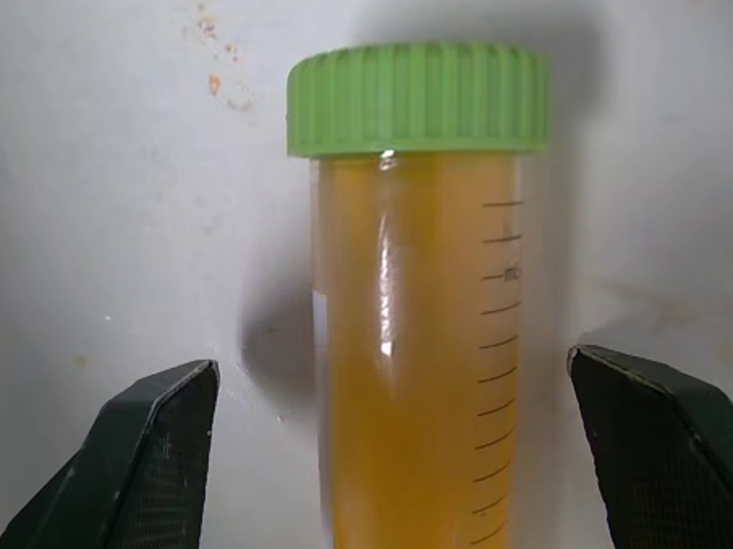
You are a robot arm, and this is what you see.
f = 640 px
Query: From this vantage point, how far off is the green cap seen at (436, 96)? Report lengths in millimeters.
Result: Around 71 millimeters.
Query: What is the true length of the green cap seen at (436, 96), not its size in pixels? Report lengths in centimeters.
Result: 3.2 centimeters or so.
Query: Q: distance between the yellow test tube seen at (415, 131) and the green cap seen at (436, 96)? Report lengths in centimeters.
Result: I get 0.4 centimeters.
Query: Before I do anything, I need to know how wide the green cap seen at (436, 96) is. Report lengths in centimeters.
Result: Looks like 1.1 centimeters.
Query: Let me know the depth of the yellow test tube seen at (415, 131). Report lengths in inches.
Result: It's roughly 2.8 inches from the lens.
